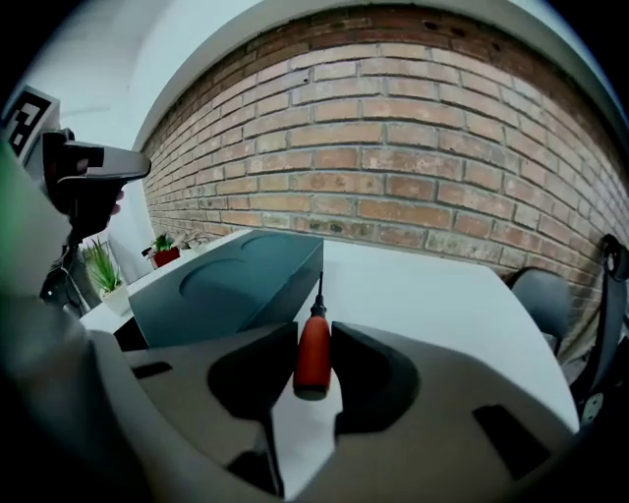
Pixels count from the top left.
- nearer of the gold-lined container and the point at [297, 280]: No gold-lined container in view
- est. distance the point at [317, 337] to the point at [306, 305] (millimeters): 106
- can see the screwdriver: Yes
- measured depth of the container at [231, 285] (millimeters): 131
